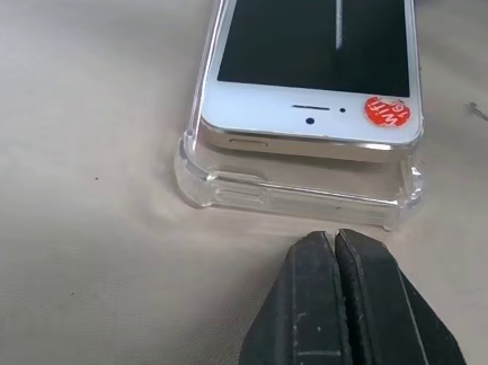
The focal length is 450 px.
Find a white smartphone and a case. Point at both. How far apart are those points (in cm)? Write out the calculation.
White smartphone: pixel (312, 74), depth ≈ 11.2 cm
Case: pixel (343, 190), depth ≈ 10.8 cm
Offset in the image plane ≈ 3.0 cm
Depth offset = 11.2 - 10.8 = 0.4 cm
Total distance = sqrt(offset in the image plane^2 + depth offset^2) = sqrt(3.0^2 + 0.4^2) = 3.0 cm
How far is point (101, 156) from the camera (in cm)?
11.9
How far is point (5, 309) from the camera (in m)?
0.10
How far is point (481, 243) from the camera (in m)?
0.12
